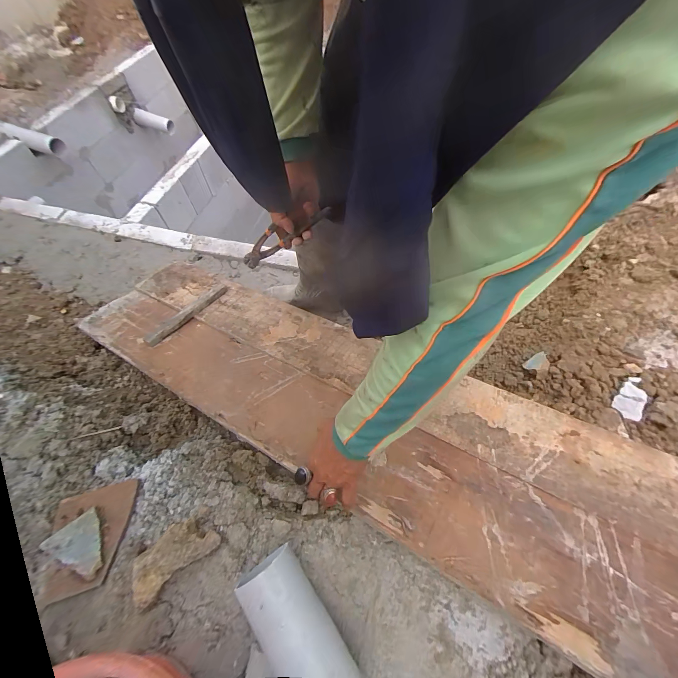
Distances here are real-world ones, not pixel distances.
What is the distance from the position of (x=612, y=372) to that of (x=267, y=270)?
1.003 metres

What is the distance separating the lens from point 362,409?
0.372m

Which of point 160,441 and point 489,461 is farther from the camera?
point 160,441

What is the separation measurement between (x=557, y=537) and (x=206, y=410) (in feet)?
2.223

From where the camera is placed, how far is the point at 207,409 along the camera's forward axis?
66.7 centimetres

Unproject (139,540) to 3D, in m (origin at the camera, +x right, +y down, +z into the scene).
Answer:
(-0.335, 0.341, 0.508)

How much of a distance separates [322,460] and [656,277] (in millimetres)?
986

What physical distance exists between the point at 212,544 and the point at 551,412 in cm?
66.6

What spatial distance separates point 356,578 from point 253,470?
0.251 m

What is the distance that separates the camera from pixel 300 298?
92.6cm

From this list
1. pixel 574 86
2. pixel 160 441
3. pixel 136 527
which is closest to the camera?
pixel 574 86

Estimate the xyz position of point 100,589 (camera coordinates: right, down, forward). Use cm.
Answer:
(-37.4, 39.3, 47.2)

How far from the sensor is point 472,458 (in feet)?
1.840

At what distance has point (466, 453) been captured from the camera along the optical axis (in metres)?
0.570

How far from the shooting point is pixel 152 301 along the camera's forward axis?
0.976 m

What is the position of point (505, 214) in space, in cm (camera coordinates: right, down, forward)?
(9.6, -7.1, 17.3)

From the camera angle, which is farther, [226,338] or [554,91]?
[226,338]

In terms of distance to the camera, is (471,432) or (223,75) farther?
(471,432)

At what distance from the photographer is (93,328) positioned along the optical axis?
911 millimetres

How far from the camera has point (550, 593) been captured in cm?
42.1

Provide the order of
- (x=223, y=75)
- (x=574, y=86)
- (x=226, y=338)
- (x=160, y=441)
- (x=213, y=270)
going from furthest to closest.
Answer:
(x=213, y=270) → (x=226, y=338) → (x=160, y=441) → (x=223, y=75) → (x=574, y=86)

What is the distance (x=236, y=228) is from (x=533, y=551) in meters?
1.806

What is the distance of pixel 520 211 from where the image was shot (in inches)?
6.61
